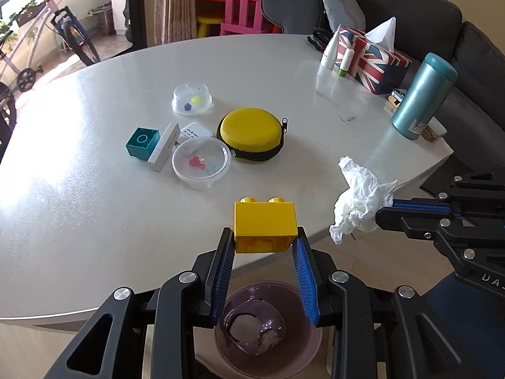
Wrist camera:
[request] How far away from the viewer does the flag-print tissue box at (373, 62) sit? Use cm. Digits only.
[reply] 38
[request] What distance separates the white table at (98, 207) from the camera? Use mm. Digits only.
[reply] 193
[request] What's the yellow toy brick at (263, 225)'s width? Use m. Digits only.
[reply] 0.03
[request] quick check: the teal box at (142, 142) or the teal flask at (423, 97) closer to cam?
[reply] teal box
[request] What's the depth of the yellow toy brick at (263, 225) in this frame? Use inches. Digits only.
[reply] 4
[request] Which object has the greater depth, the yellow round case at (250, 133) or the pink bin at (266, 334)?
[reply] pink bin
